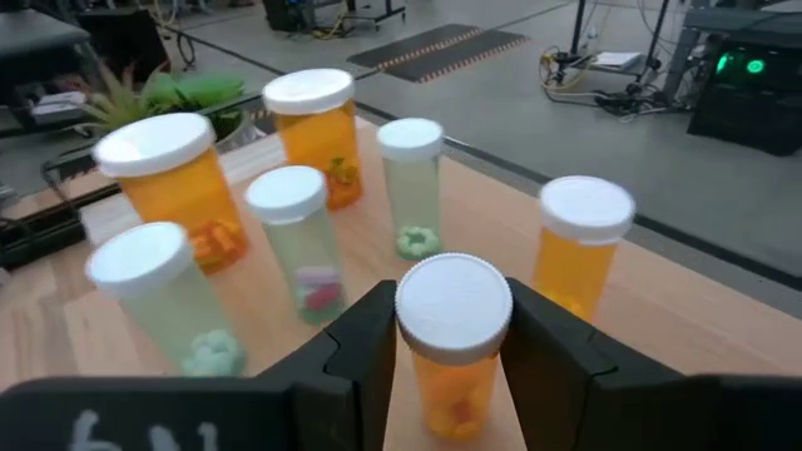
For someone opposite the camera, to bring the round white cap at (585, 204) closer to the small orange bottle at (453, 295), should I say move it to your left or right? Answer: right
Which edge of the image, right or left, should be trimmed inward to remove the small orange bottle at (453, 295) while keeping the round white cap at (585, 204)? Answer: left
